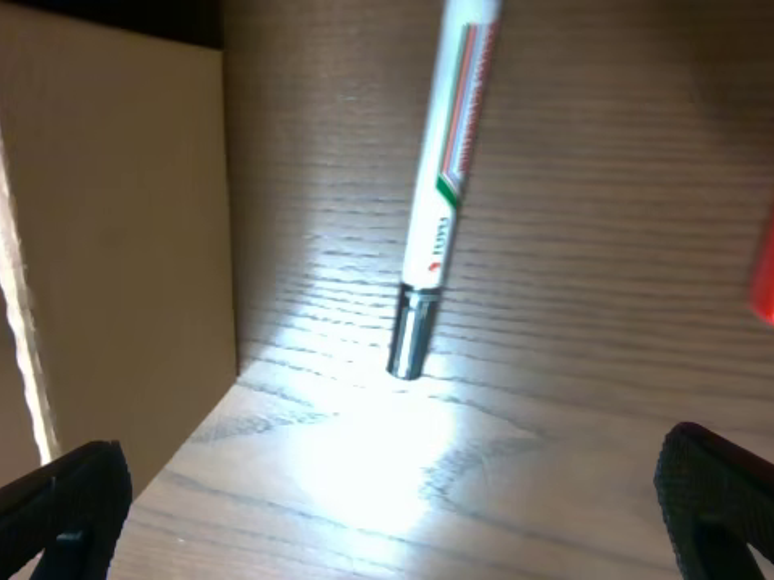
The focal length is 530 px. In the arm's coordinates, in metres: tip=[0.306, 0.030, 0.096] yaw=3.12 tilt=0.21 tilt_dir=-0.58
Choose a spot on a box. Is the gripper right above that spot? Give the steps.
Box: pixel (50, 337)
Where the gripper would land: (425, 298)
Gap right in the image ≈ -0.081 m
Gap up in the image ≈ 0.012 m (measured parallel to the ground, though from here the point appears below the landing spot)
Image right, in the arm's axes = (cos(yaw), sin(yaw)) = (cos(3.12), sin(3.12)) = (-1.000, 0.022)
Image up, in the arm's axes = (-sin(yaw), cos(yaw)) = (-0.022, -1.000)
Move = gap right × image right + gap up × image up = -0.081 × (-1.000, 0.022) + 0.012 × (-0.022, -1.000) = (0.081, -0.014) m
Target = tip + move = (0.306, 0.030) + (0.081, -0.014) = (0.387, 0.016) m
Length of the move = √(0.081² + (-0.014)²) = 0.082 m
Lined up (within 0.02 m)? 0.082 ≥ 0.02, so no
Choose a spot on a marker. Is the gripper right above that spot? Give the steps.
Marker: pixel (470, 33)
Where the gripper would land: (425, 298)
Gap right in the image ≈ 0.011 m
Gap up in the image ≈ 0.087 m
Image right, in the arm's axes = (cos(yaw), sin(yaw)) = (cos(3.12), sin(3.12)) = (-1.000, 0.022)
Image up, in the arm's axes = (-sin(yaw), cos(yaw)) = (-0.022, -1.000)
Move = gap right × image right + gap up × image up = 0.011 × (-1.000, 0.022) + 0.087 × (-0.022, -1.000) = (-0.013, -0.087) m
Target = tip + move = (0.306, 0.030) + (-0.013, -0.087) = (0.293, -0.057) m
Length of the move = √((-0.013)² + (-0.087)²) = 0.088 m
Lined up (within 0.02 m)? 0.088 ≥ 0.02, so no
